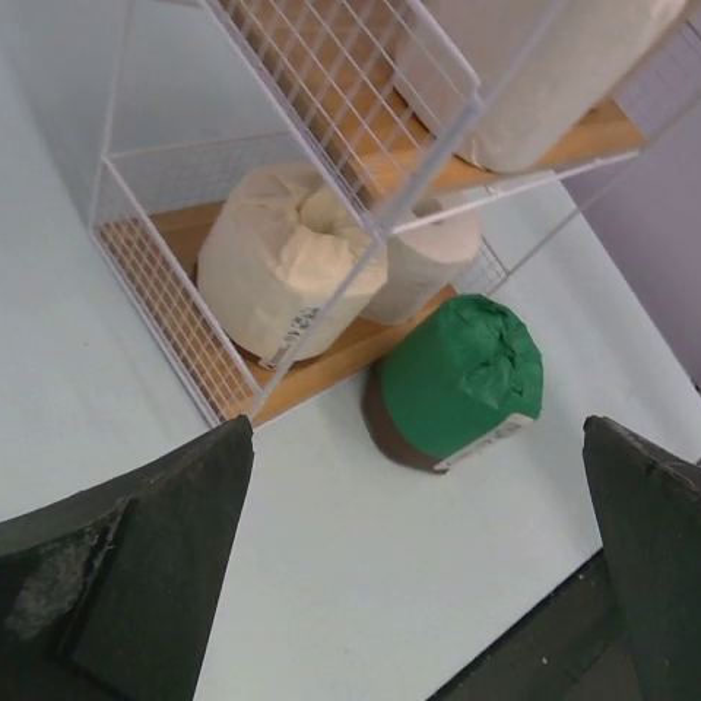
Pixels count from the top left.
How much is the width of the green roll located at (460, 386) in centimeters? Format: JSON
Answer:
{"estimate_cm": 10.1}
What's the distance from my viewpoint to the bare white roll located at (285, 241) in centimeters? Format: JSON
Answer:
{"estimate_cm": 34.8}
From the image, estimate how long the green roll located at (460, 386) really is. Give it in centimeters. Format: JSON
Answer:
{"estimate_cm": 14.9}
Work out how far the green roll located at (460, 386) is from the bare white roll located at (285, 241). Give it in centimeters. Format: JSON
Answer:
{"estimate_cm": 15.1}
